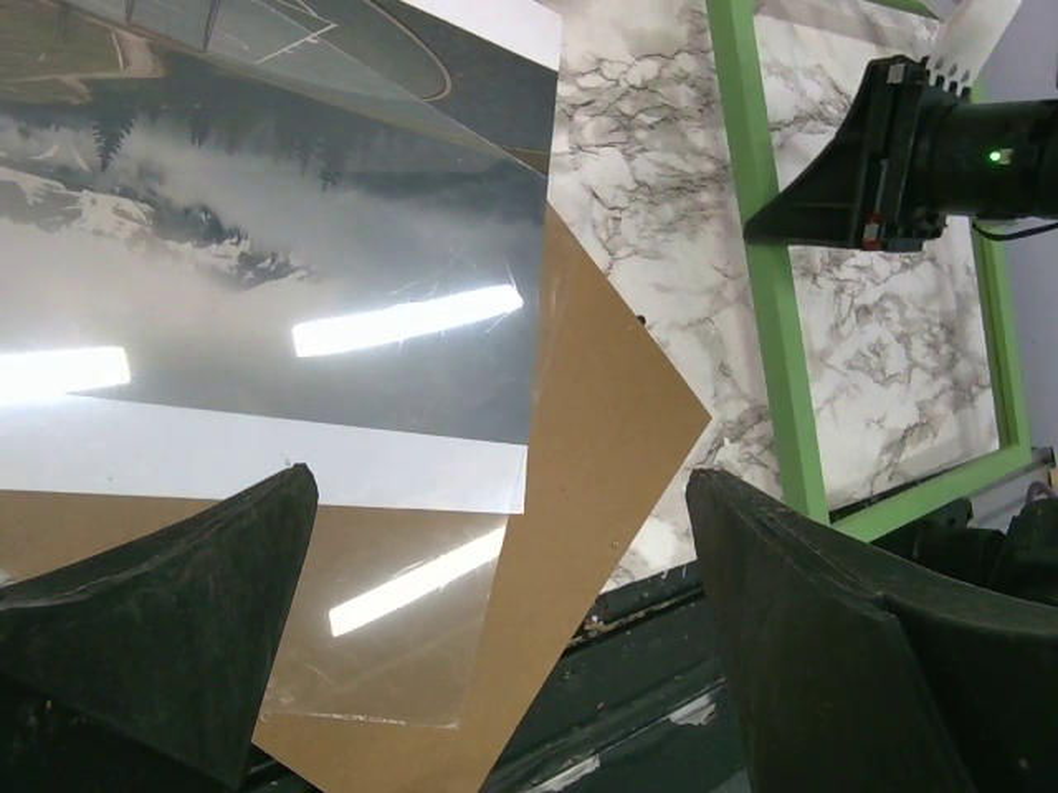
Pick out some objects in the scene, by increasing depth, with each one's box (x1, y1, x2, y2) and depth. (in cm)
- clear plastic sheet: [0, 0, 562, 727], 28.7 cm
- brown backing board: [0, 211, 709, 793], 39.5 cm

